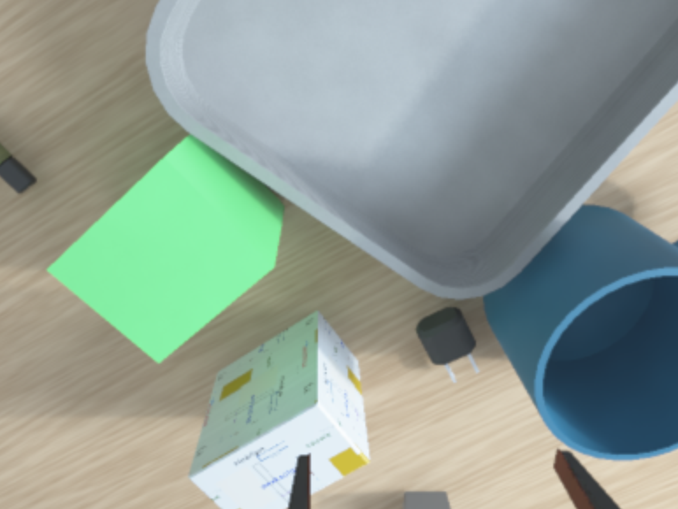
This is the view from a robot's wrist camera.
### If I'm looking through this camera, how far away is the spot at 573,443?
9.0 in.

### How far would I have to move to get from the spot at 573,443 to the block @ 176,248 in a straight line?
6.9 in.

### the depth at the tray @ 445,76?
9.6 in.

